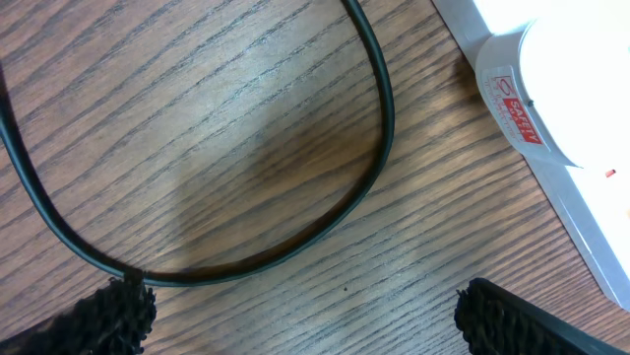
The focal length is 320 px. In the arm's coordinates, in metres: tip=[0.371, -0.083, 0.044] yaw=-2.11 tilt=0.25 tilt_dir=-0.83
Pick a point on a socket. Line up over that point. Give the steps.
Socket: at (591, 232)
Where the gripper would land: (304, 232)
Gap right in the picture ≈ 0.120 m
Gap up in the picture ≈ 0.004 m
Picture right, in the arm's axes = (cos(yaw), sin(yaw)) = (cos(-2.11), sin(-2.11)) = (-0.513, -0.858)
Picture up, in the arm's axes = (-sin(yaw), cos(yaw)) = (0.858, -0.513)
Move = gap right × picture right + gap up × picture up = 0.120 × (-0.513, -0.858) + 0.004 × (0.858, -0.513) = (-0.058, -0.105) m
Target = tip + move = (0.371, -0.083) + (-0.058, -0.105) = (0.313, -0.188) m
Length of the move = √((-0.058)² + (-0.105)²) = 0.120 m
Already lined up (within 0.02 m)? 0.120 ≥ 0.02, so no
